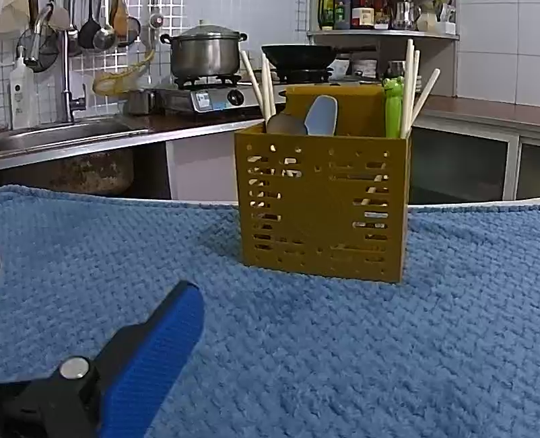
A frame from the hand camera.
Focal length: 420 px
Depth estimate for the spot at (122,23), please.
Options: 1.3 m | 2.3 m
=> 1.3 m
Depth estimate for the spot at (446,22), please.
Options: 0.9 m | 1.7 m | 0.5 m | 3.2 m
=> 1.7 m
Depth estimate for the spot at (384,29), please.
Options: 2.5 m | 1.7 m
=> 1.7 m
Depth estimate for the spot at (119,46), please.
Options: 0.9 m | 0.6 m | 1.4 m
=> 1.4 m
